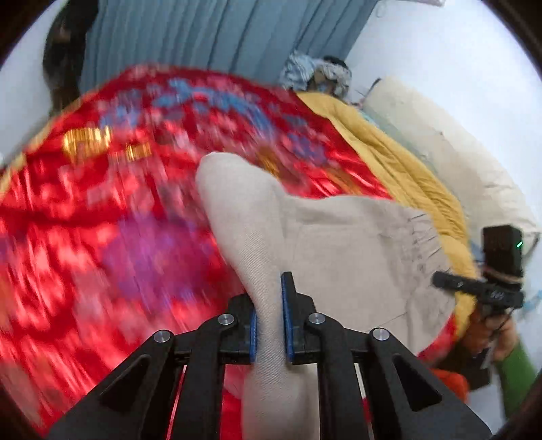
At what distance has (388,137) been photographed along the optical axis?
88.6cm

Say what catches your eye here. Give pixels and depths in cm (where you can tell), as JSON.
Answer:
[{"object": "red satin bedspread", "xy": [84, 237]}, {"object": "beige pants", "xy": [338, 237]}, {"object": "cream pillow", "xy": [457, 152]}, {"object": "yellow quilt", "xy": [406, 176], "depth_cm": 79.6}]

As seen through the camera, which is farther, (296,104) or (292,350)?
(296,104)

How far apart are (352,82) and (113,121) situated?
2.258 metres

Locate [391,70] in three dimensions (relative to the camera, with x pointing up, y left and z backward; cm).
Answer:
(137.3, -111.2, -123.7)

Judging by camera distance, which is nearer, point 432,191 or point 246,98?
point 432,191

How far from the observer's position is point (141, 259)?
258 millimetres

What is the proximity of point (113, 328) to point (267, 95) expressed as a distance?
3.958 ft

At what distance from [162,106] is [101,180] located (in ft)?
1.370

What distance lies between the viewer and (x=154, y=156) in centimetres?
39.3

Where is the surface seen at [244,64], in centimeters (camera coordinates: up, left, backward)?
(160.9, 22.9, -163.7)

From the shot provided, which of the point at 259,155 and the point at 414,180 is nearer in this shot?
the point at 259,155

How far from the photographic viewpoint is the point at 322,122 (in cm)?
93.5

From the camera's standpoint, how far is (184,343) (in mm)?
67

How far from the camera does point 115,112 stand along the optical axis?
1.542 feet

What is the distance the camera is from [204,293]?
26.4cm

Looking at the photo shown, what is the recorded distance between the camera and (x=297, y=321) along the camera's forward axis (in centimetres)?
7.8

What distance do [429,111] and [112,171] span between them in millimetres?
1548
